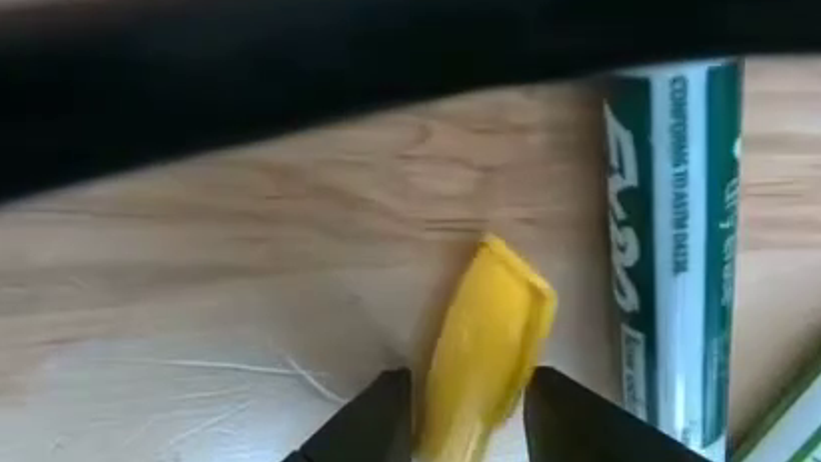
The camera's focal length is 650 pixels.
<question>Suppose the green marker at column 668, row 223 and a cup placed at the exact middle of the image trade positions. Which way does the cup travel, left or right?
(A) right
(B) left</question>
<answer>A</answer>
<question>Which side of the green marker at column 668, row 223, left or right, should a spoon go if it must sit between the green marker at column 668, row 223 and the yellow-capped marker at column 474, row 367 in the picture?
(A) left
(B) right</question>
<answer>A</answer>
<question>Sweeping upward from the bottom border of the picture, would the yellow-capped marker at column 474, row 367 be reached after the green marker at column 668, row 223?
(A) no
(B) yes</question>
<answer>A</answer>
